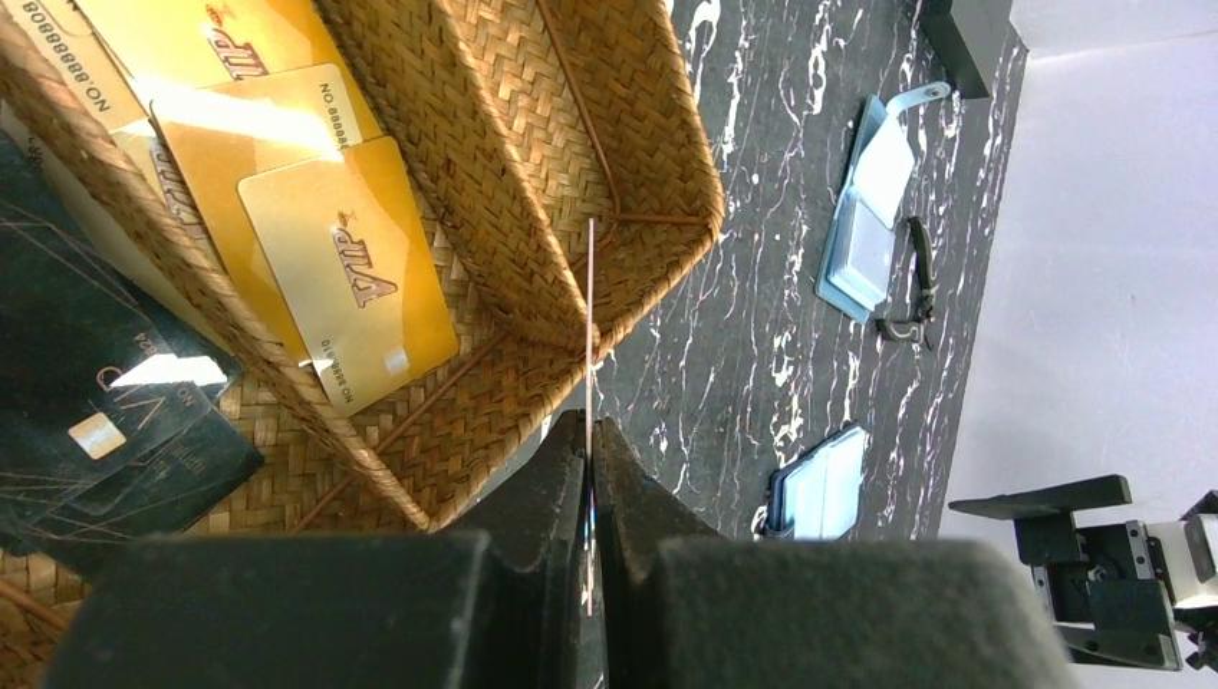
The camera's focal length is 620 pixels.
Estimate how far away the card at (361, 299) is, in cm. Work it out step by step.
Real size ≈ 8.3 cm
Edges: (314, 159), (392, 390)
Apparent size = sqrt((392 - 314)^2 + (390 - 159)^2) = 244 px
Distance = focal length * real size / apparent size = 620 * 8.3 / 244 = 21.1 cm
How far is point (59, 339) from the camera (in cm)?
15.4
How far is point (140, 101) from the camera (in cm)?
15.8
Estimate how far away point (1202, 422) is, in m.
0.70
